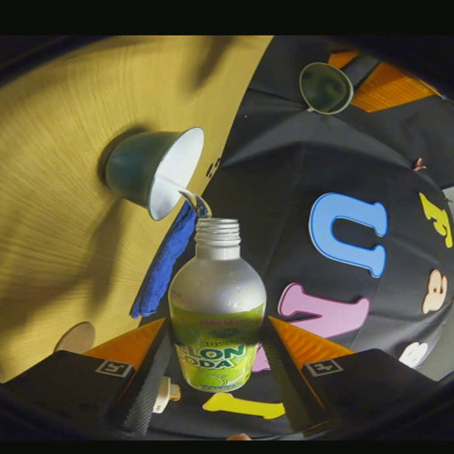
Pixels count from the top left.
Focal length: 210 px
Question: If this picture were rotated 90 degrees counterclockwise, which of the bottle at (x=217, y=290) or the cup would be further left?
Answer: the cup

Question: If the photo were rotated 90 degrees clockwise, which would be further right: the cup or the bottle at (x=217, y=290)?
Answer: the cup

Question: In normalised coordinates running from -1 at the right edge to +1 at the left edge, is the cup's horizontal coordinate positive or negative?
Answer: positive

